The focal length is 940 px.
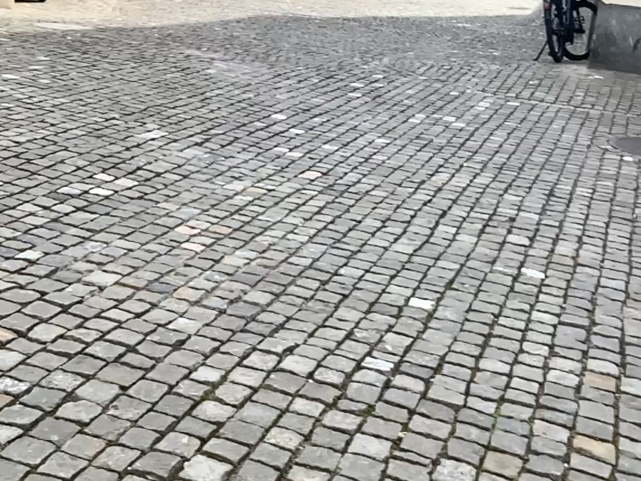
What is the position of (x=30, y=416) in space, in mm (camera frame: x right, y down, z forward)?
(-770, 466, 2531)

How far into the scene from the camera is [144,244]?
388 cm

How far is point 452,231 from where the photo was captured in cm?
450

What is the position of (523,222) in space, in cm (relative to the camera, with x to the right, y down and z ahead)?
(102, -9, 475)

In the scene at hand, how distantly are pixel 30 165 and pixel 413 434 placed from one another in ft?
9.42

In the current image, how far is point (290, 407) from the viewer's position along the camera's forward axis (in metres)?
2.73

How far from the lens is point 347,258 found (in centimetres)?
400

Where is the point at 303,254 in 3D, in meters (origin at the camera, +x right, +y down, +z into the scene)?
(-0.07, 0.06, 4.00)

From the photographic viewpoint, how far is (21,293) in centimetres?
327

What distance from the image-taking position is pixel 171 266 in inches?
145

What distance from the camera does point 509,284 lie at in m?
3.91

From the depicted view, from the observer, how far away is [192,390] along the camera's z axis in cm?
277

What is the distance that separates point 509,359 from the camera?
321cm
